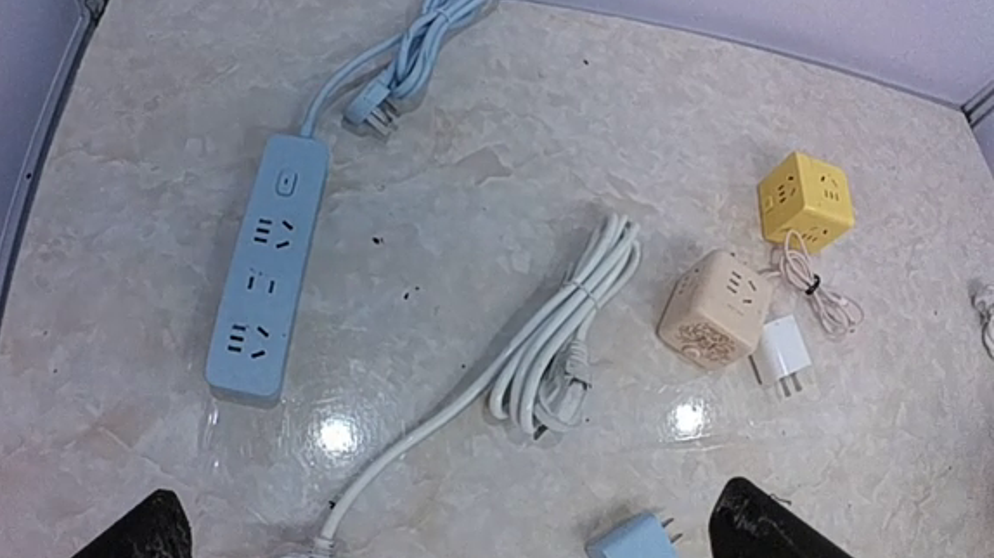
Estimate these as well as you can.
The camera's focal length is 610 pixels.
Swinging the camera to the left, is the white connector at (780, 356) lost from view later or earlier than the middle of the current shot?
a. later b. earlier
b
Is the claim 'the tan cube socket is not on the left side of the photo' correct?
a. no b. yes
b
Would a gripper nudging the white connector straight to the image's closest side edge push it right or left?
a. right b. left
a
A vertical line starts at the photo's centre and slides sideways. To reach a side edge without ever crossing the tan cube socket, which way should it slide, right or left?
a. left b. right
a
